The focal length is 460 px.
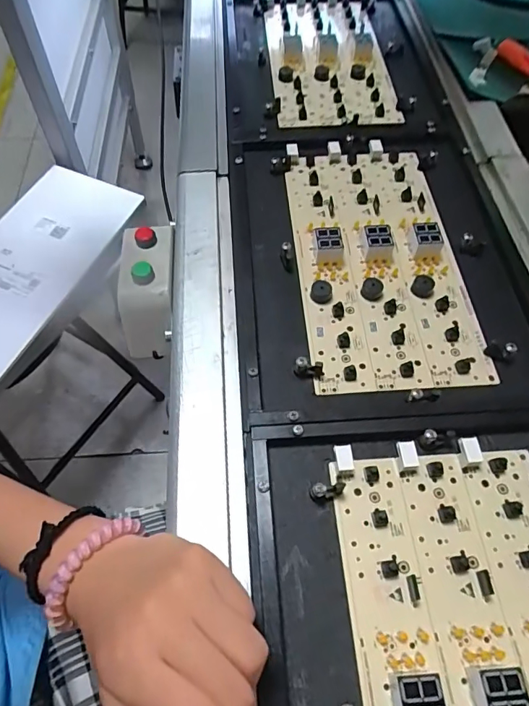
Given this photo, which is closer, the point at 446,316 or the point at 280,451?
the point at 280,451

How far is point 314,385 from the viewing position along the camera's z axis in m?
0.331

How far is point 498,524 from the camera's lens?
282 mm

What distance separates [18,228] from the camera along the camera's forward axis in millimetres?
804

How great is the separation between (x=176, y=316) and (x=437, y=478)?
21.9 centimetres

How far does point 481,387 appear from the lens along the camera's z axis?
333mm

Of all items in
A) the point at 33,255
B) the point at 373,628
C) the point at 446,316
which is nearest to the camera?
the point at 373,628

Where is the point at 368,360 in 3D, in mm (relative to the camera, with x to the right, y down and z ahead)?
(77, 6, 343)

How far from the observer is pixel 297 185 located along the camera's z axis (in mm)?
450

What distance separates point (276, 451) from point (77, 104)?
4.031 ft

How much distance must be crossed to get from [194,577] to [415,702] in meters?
0.124

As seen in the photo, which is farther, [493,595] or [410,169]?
[410,169]

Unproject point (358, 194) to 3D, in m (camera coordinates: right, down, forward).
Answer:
(0.088, -0.149, 0.438)

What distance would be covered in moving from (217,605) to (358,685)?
9.8cm

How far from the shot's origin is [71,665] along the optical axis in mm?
394

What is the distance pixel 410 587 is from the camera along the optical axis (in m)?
0.262

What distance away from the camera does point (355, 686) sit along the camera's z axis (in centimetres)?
23.9

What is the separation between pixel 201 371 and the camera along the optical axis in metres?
0.326

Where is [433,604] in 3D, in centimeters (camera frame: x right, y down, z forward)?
(9.5, 14.1, 25.8)

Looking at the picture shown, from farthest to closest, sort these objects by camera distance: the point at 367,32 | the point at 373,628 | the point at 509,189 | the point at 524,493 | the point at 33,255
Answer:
1. the point at 33,255
2. the point at 367,32
3. the point at 509,189
4. the point at 524,493
5. the point at 373,628

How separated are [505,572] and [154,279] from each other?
0.313 meters

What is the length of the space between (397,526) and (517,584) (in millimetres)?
71
